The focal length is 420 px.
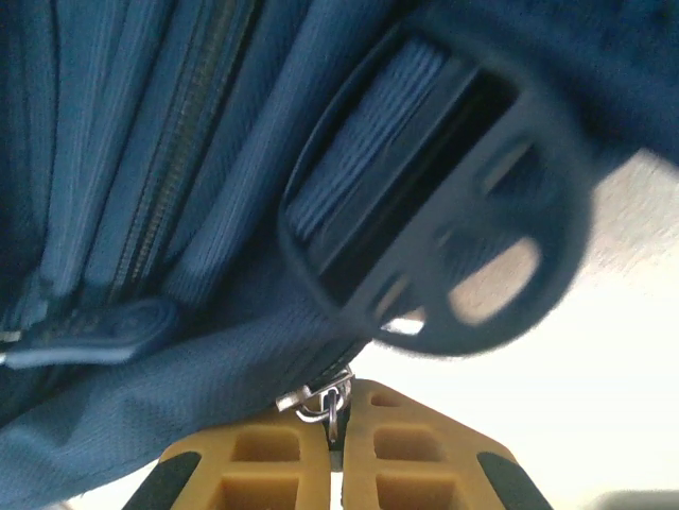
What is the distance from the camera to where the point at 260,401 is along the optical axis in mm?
73

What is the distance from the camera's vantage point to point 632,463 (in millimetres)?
103

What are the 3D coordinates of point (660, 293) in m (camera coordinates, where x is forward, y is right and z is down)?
(0.086, 0.067, 0.009)

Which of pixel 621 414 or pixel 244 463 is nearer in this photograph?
pixel 244 463

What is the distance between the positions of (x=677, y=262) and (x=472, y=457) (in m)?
0.06

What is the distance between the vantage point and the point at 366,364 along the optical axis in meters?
0.12

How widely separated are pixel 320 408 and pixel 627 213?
7.0 cm

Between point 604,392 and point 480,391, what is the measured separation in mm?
28

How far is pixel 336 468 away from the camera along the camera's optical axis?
0.228 feet

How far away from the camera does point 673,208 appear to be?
7.9cm

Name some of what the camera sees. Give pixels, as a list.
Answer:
- black plastic buckle (447,234)

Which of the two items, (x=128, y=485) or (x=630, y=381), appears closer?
(x=630, y=381)

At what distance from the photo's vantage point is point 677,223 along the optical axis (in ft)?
0.26

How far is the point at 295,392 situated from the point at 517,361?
59mm

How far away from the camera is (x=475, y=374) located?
10.6 centimetres

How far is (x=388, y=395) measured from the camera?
0.273ft

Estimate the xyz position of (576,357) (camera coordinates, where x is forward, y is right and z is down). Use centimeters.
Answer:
(9.7, 5.6, 2.4)

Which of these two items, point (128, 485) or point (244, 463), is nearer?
point (244, 463)
